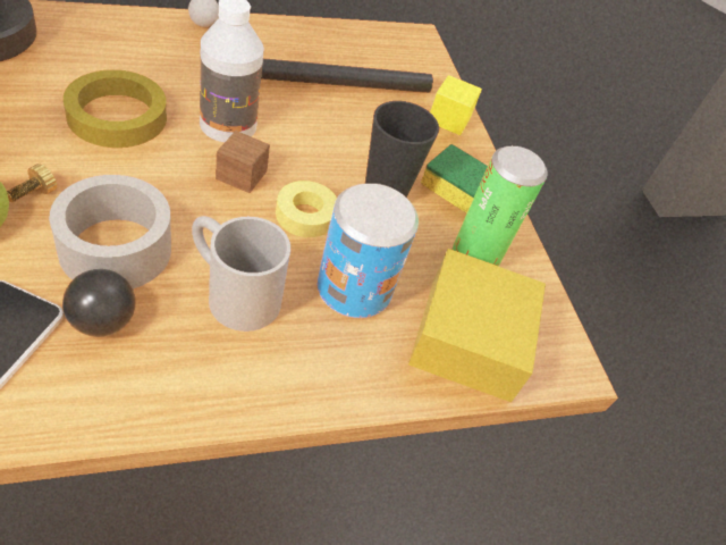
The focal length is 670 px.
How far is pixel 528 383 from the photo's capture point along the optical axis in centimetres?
62.7

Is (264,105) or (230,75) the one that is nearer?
(230,75)

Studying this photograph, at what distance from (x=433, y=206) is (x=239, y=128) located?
0.761 feet

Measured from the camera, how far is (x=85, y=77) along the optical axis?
74.4cm

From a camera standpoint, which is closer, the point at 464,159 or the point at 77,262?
the point at 77,262

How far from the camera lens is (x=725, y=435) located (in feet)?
5.668

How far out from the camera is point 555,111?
2.526 m

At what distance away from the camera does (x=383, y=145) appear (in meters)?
0.666

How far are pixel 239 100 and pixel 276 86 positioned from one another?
0.134 m

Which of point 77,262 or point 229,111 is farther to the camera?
point 229,111

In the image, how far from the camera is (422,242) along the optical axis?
717 mm

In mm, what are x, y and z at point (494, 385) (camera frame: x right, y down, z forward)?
(116, 100, 598)

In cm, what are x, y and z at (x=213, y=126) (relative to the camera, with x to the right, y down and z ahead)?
(-16.4, -16.0, 74.3)

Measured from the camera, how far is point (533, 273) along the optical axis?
72.0 centimetres

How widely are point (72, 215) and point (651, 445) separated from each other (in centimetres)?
151.4

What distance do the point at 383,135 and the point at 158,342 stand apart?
28.6cm

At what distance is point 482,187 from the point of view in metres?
0.635
